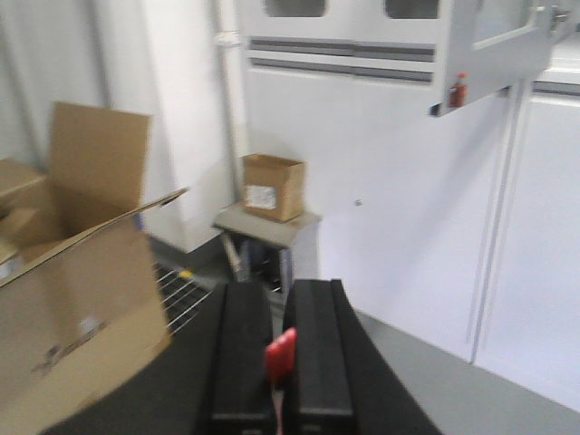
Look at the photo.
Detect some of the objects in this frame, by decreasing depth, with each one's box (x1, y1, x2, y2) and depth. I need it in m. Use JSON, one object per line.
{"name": "small cardboard box", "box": [243, 154, 305, 222], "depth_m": 1.488}
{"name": "large open cardboard box", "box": [0, 103, 183, 435], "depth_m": 0.988}

